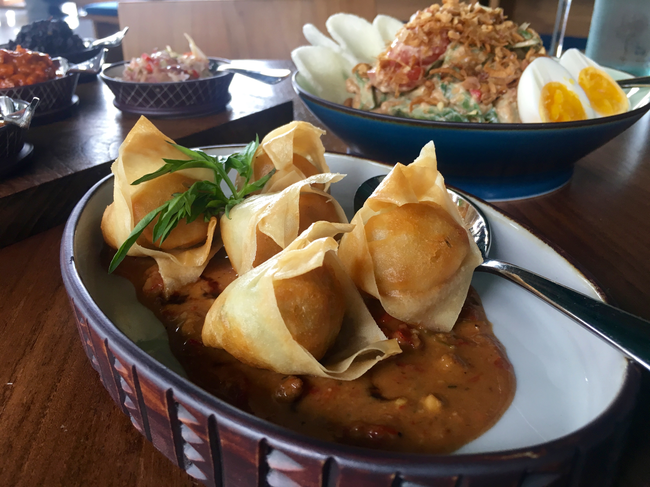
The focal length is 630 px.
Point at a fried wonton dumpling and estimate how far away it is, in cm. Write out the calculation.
Location: (299, 313)
Edges: (212, 305), (395, 340)
Size in the image = √((395 - 212)² + (340 - 305)²) = 186 px
Real size ≈ 6.1 cm
Distance = focal length · real size / size in the image = 630 · 6.1 / 186 = 20.7 cm
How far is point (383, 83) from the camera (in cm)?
39.4
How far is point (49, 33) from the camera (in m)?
0.597
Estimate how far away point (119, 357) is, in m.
0.187
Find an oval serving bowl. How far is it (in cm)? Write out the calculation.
Location: (169, 93)
Edges: (106, 84), (229, 93)
Size in the image = √((229 - 106)² + (93 - 84)²) = 123 px
Real size ≈ 9.0 cm
Distance = focal length · real size / size in the image = 630 · 9.0 / 123 = 46.1 cm
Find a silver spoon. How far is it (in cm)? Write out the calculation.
Location: (257, 73)
Edges: (216, 68), (290, 75)
Size in the image = √((290 - 216)² + (75 - 68)²) = 74 px
Real size ≈ 5.7 cm
Distance = focal length · real size / size in the image = 630 · 5.7 / 74 = 48.5 cm
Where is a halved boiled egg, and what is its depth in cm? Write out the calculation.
Location: (550, 94)
Edges: (519, 78), (593, 117)
Size in the image = √((593 - 519)² + (117 - 78)²) = 84 px
Real size ≈ 4.7 cm
Distance = focal length · real size / size in the image = 630 · 4.7 / 84 = 35.2 cm
